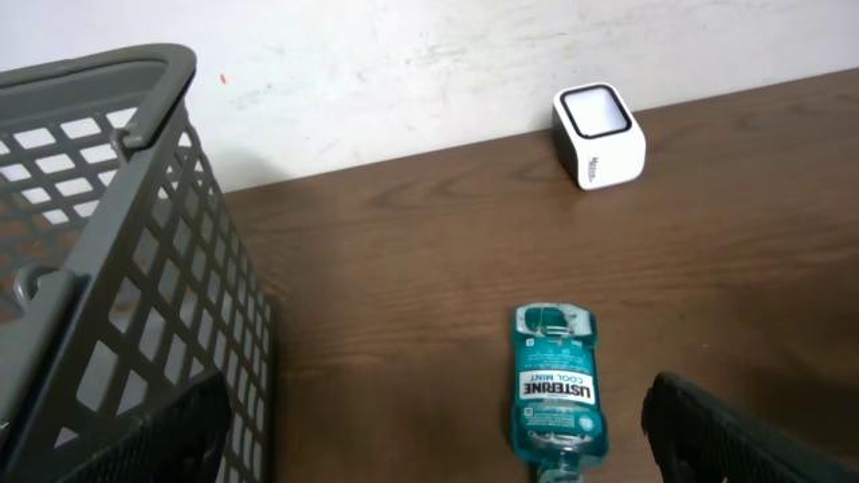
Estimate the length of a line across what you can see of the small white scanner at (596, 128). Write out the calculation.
Real size ~ 13.6 cm
Opposite edges: (585, 84), (610, 185)
Size in the image = sqrt((610 - 585)**2 + (185 - 84)**2) = 104 px
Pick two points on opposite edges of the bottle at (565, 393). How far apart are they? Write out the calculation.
Real size ~ 6.3 cm
Opposite edges: (516, 393), (597, 393)
Size in the image = 597 - 516 = 81 px
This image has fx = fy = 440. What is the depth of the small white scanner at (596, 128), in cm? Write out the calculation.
Depth = focal length * real size / size in the image = 440 * 13.6 / 104 = 57.5 cm
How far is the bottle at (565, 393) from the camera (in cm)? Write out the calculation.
Depth = focal length * real size / size in the image = 440 * 6.3 / 81 = 34.2 cm
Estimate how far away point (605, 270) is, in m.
0.462
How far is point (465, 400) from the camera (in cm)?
38.4
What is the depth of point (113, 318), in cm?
20.5
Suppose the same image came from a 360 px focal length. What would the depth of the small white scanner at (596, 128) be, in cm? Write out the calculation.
Depth = focal length * real size / size in the image = 360 * 13.6 / 104 = 47.1 cm
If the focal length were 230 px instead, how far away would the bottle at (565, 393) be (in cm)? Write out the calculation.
Depth = focal length * real size / size in the image = 230 * 6.3 / 81 = 17.9 cm
